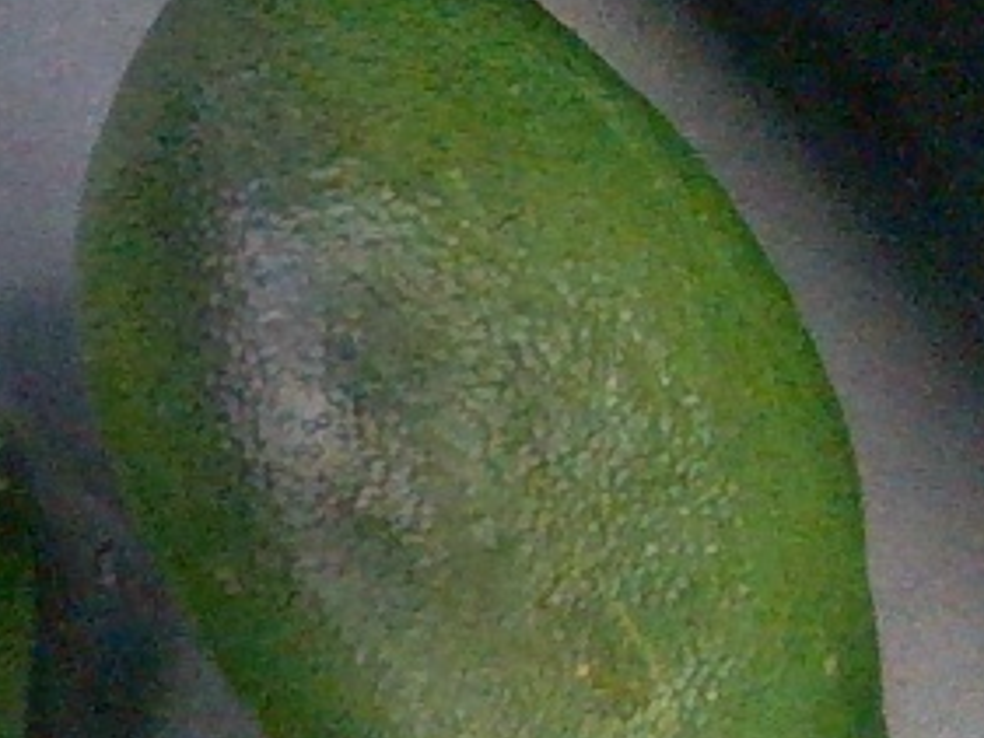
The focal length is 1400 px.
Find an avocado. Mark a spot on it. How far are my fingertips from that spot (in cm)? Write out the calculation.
Where the fingertips would meet: at (422, 704), depth: about 10.0 cm
Avocado: at (470, 410), depth: about 8.7 cm
Ahead = object depth - fingertip depth = 8.7 - 10.0 = -1.3 cm
Right of the fingertips: about 0.2 cm
Down from the fingertips: about -2.1 cm
Total distance = sqrt(ahead^2 + right^2 + down^2) = sqrt((-1.3)^2 + 0.2^2 + (-2.1)^2) = 2.5 cm
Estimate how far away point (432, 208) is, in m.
0.087
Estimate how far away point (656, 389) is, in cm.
8.9
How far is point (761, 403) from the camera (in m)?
0.091
